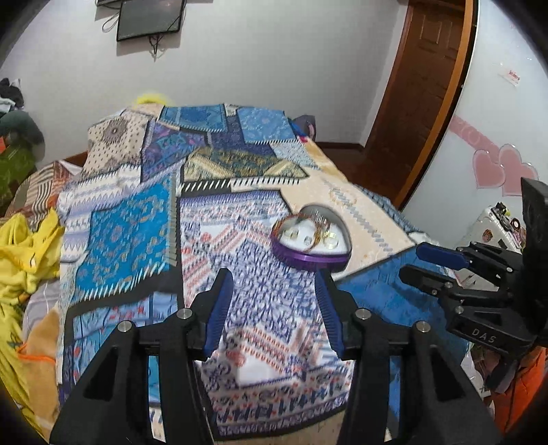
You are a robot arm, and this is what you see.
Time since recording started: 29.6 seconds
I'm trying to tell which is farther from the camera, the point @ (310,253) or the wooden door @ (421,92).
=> The wooden door is farther.
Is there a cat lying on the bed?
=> No, there's no cat.
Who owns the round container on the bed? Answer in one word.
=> Unknown
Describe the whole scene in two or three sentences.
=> A bed with a patchwork-style cover, dotted all over with small dark marks, fills most of a room with pale walls. A round purple container with pale cups inside sits on the bed, and black gripper parts reach in from the bottom and right. An open doorway and a white door with pink heart shapes are on the right.
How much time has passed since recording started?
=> 29.6 seconds
